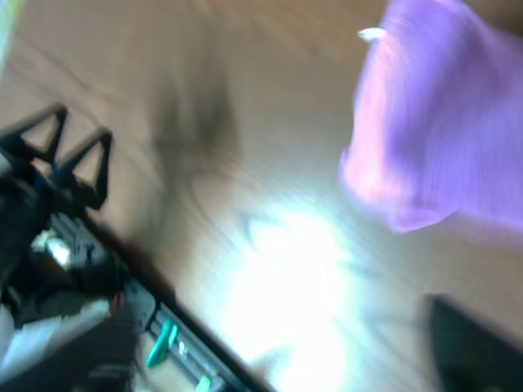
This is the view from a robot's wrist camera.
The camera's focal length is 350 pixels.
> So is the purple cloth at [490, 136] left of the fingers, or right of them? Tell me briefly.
Right, as far as I can tell.
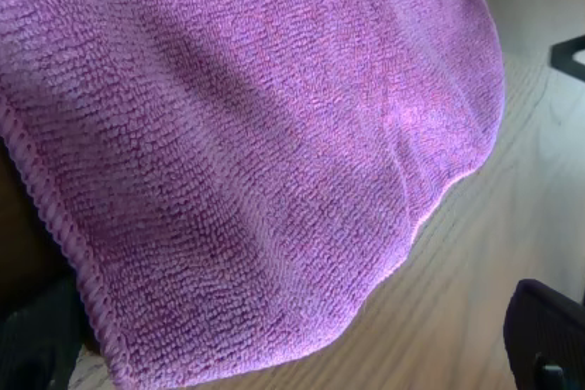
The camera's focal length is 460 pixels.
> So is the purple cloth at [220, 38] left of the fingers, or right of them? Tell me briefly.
Left, as far as I can tell.
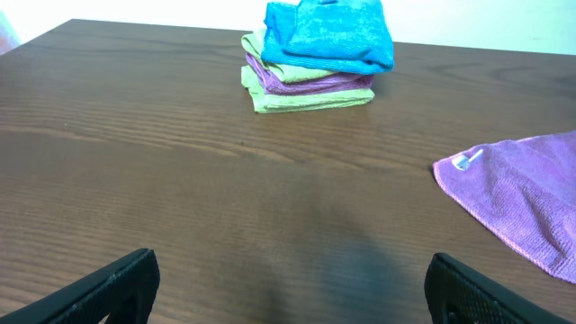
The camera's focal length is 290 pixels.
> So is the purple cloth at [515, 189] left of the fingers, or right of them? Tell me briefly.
Right, as far as I can tell.
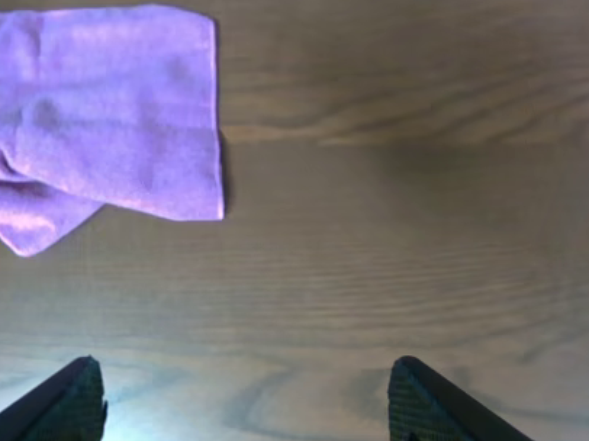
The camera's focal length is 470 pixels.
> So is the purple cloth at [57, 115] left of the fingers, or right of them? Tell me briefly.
Left, as far as I can tell.
